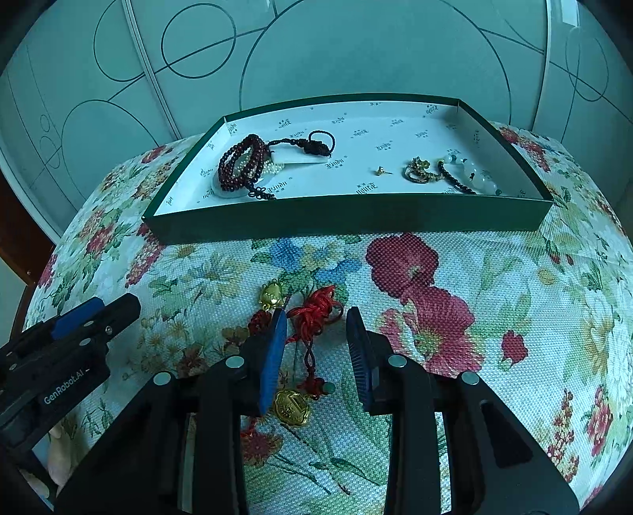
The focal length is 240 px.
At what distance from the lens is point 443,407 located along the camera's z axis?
62mm

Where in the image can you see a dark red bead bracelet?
[239, 166]

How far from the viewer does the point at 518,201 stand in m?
0.119

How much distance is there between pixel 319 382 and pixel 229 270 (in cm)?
9.7

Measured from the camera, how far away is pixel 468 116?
0.224m

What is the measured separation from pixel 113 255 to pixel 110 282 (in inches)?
1.57

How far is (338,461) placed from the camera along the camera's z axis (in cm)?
8.5

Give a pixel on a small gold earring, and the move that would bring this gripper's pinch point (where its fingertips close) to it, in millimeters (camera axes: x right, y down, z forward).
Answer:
(383, 170), offset (58, -112, 73)

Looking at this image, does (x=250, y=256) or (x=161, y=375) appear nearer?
(x=161, y=375)

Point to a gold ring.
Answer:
[417,174]

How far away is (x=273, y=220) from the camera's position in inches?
6.23

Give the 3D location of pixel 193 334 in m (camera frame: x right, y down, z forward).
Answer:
(-0.079, 0.050, 0.137)

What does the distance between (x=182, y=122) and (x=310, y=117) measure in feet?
0.946

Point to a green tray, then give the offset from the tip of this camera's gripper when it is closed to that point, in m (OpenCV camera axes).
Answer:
[348, 216], offset (0.019, -0.061, 0.022)

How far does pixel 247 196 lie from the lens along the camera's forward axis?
20.9 centimetres

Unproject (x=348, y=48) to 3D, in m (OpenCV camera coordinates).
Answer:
(0.048, -0.309, 0.265)

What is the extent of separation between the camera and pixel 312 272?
0.501ft

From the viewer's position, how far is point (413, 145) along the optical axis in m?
0.227

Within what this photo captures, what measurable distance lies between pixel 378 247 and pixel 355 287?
33 millimetres

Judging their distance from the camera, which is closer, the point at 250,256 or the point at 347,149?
the point at 250,256

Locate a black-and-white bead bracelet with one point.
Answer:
(471, 178)

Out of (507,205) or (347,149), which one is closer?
(507,205)
